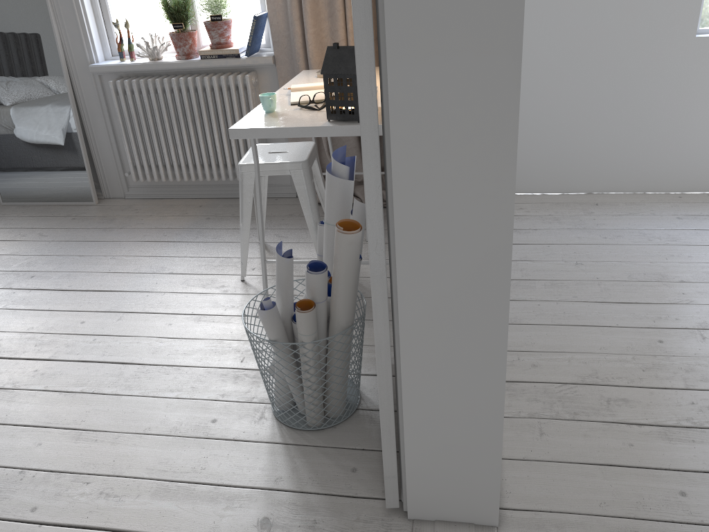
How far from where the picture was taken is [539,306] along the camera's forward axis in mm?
2408

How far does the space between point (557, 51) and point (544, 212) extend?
81 cm

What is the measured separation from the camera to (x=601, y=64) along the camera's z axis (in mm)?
3099

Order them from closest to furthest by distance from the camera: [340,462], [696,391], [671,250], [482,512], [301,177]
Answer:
[482,512]
[340,462]
[696,391]
[301,177]
[671,250]

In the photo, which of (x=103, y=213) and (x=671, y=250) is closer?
(x=671, y=250)

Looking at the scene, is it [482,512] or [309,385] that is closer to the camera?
[482,512]

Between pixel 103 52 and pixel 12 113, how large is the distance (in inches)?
27.0

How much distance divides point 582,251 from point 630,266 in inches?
8.8

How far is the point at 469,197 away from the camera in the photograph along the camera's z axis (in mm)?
1140

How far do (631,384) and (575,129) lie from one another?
1732 mm

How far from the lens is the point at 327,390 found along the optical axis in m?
1.87

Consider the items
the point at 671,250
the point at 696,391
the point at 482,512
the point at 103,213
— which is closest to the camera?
the point at 482,512

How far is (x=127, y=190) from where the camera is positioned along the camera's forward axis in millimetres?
3871

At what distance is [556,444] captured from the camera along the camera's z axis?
175cm

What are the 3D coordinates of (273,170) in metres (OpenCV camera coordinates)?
(-0.34, -0.39, 2.58)

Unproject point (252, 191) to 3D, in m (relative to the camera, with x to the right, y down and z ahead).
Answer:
(-0.44, -0.31, 2.62)

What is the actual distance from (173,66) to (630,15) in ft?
7.78

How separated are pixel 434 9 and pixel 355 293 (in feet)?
2.81

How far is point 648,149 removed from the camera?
3.25 metres

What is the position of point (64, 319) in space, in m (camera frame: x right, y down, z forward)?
(-1.22, 0.23, 2.58)

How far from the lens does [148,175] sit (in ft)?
12.0

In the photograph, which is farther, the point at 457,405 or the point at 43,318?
the point at 43,318

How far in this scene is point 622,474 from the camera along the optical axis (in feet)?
5.38
